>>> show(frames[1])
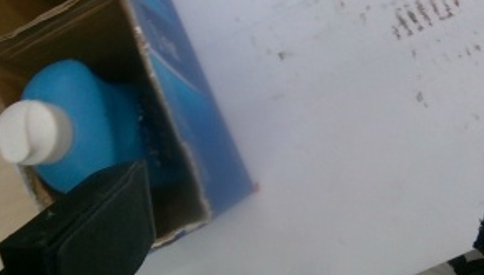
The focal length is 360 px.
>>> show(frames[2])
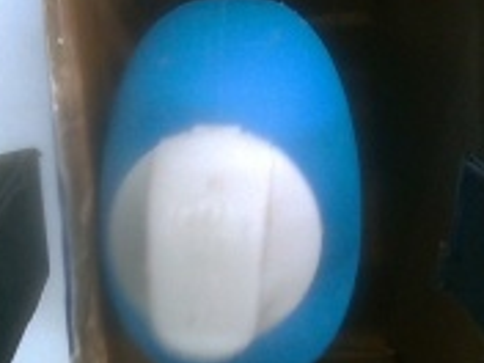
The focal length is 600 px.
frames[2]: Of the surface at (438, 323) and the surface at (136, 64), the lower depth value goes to the surface at (136, 64).
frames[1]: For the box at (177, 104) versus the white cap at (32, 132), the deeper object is the box.
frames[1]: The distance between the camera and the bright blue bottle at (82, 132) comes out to 20.6 centimeters.
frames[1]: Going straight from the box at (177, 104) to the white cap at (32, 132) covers 7.7 centimeters.
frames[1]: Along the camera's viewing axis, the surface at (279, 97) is 36.7 centimeters out.
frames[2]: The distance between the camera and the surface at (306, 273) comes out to 9.0 centimeters.
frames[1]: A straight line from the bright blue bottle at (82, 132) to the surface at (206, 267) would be 22.0 centimeters long.
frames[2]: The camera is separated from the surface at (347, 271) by 11.8 centimeters.
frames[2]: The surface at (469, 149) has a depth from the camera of 15.8 centimeters.
